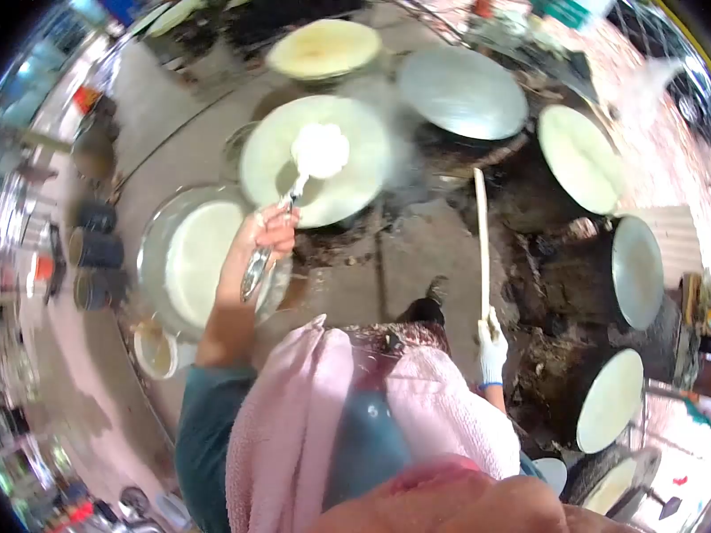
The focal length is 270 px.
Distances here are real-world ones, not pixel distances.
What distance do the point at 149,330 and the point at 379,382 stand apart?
1.02 meters

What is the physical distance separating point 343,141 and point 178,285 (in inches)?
29.46

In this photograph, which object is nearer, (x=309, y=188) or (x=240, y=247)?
(x=240, y=247)

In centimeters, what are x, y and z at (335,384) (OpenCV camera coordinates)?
(-1.9, 10.7, 23.2)

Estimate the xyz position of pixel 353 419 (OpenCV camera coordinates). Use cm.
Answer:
(-0.3, 13.7, 21.8)

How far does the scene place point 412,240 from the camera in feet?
4.52

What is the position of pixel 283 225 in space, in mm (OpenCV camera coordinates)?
(-94, -54, 348)

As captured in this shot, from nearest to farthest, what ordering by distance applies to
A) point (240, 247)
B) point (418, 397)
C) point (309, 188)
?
point (418, 397)
point (240, 247)
point (309, 188)

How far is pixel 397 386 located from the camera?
0.24m

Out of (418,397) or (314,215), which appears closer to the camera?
(418,397)

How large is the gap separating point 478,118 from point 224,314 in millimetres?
770

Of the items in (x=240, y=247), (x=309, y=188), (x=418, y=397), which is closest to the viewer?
(x=418, y=397)

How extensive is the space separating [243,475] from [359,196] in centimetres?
57.6

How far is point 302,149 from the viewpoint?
437mm

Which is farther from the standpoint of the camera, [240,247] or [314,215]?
[314,215]

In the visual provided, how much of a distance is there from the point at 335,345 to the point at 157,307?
778 mm

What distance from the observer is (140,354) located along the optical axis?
86.8 cm

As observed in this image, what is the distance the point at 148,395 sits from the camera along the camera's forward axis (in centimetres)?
144.4

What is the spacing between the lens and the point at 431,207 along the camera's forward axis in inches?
53.45

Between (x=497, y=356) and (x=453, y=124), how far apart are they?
1.945 feet

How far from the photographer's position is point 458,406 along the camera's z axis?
193mm

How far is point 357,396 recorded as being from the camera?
25.1cm

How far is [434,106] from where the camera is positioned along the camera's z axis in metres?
0.65
